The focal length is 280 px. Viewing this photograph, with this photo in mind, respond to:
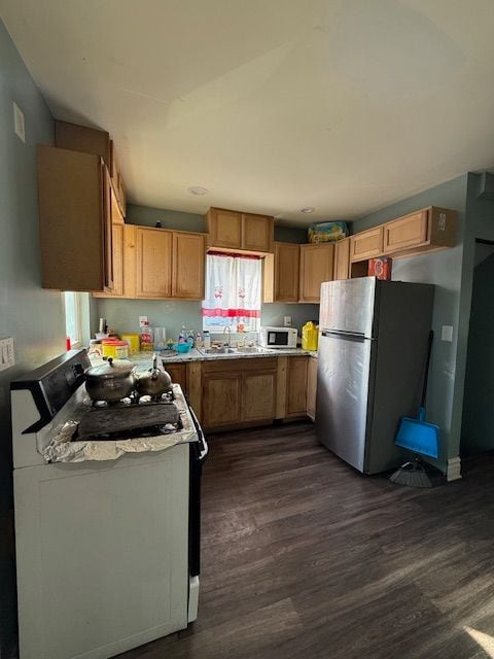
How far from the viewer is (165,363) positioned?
2.75m

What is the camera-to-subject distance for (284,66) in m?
1.28

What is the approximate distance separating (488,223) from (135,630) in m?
3.44

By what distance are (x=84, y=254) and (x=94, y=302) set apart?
1.67 meters

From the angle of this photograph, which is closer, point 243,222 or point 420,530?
point 420,530

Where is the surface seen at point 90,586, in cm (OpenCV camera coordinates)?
(-58, 95, 105)

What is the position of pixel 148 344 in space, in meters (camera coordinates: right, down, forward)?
(-1.09, 0.17, 3.15)

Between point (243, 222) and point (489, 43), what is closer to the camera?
point (489, 43)

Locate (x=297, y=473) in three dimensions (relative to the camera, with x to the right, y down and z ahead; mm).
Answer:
(435, 1226, 2422)

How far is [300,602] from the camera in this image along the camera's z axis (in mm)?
1358

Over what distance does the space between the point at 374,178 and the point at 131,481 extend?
2.72 meters

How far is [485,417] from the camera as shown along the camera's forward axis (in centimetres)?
291

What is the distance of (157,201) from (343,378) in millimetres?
2604

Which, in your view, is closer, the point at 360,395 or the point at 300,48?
the point at 300,48

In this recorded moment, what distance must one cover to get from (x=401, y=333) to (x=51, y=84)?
277cm

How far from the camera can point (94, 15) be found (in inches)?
42.2

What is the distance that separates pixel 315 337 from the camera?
3518mm

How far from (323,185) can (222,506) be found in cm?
272

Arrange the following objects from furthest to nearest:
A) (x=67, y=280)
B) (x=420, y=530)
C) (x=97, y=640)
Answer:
1. (x=420, y=530)
2. (x=67, y=280)
3. (x=97, y=640)

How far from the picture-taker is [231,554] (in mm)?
1608

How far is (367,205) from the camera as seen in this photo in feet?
9.87

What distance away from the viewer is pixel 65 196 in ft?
4.80

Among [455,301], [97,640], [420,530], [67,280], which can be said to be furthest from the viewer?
[455,301]
